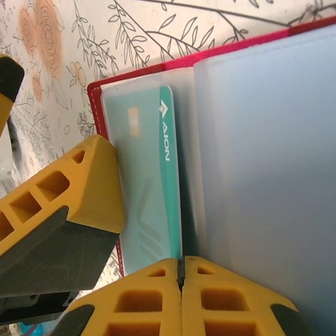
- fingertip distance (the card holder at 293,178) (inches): 2.0
